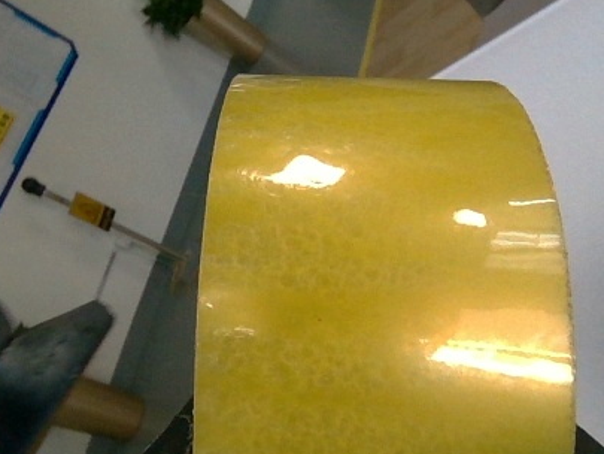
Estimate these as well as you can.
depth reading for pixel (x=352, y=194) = 78 mm
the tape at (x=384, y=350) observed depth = 71 mm
